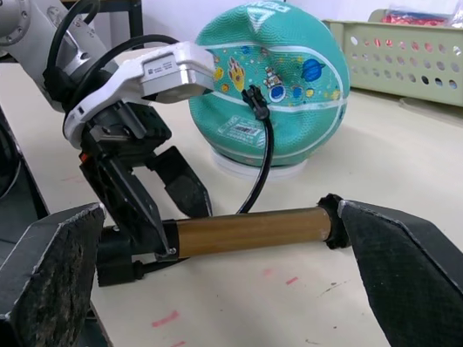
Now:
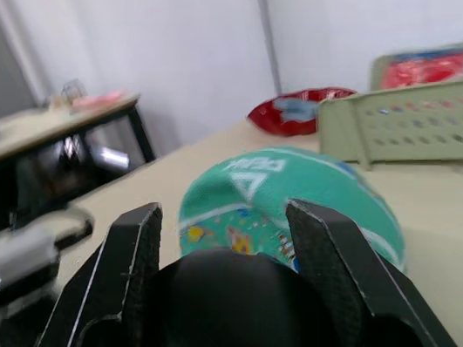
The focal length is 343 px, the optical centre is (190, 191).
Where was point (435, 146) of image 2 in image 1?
[398, 82]
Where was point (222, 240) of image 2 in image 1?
[224, 65]
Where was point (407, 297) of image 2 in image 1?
on the gripper
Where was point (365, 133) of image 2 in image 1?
[346, 59]
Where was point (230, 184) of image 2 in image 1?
[245, 17]
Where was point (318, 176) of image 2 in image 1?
[311, 24]
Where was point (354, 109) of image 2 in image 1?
[344, 34]
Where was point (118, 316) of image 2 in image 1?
on the gripper
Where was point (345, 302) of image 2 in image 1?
on the gripper
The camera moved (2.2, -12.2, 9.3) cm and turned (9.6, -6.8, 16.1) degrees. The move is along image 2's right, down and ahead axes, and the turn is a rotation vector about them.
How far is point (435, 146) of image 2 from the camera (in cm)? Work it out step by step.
In image 1: (398, 82)
Lens distortion: too large to triangulate
Depth ≈ 43.6 cm
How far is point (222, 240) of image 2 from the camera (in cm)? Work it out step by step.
In image 1: (224, 65)
Lens distortion: small
Corrected for the turn = (224, 65) rotated by (-9.6, 6.8, -16.1) degrees = (235, 115)
Shift in y = 115 - 240 = -125 px
Pixels from centre = 115 - 191 = -76 px
Depth = (focal length * move down - pixels from centre * move ahead) / shift = (343 * (-12.2) - (-76) * 9.3) / (-125) = (-4184.6 - (-706.8)) / (-125) = -3477.8 / (-125) = 27.8 cm
